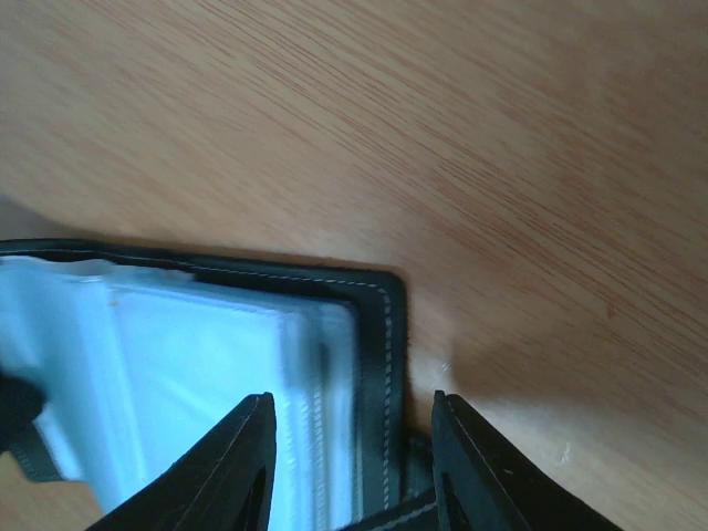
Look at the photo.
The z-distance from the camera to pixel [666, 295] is 3 in.
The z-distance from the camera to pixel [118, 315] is 5 in.
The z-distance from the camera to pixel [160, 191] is 5 in.
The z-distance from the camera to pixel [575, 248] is 3 in.
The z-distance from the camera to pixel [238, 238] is 4 in.
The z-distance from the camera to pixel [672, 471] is 3 in.
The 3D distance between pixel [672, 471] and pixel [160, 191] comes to 5 in.
